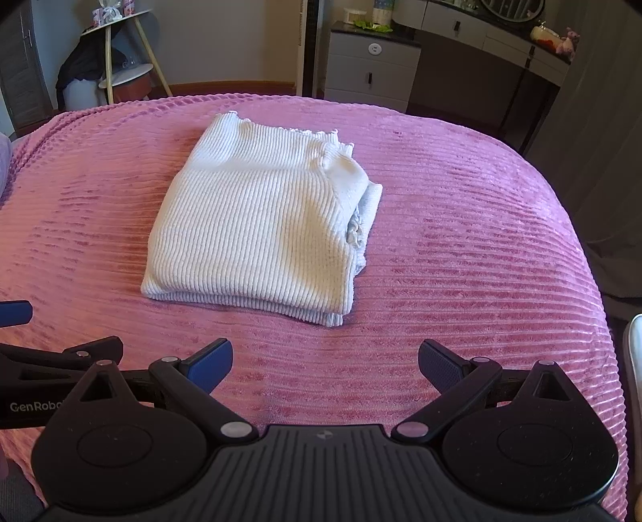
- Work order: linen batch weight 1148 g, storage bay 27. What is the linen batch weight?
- The linen batch weight is 1148 g.
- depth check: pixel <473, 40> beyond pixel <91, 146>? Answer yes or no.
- Yes
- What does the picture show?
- A folded cream ribbed knit item lies on a pink bedspread in a bedroom, with black robotic grippers in the foreground and furniture behind.
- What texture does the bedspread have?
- It has a plush surface with raised ribbed lines.
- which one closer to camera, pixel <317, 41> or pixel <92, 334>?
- Pixel <92, 334>
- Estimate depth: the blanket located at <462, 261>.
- 29.8 centimetres
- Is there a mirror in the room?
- Yes, a round mirror is partly visible at the top of the photo.
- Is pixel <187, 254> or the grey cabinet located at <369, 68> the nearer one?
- Pixel <187, 254>
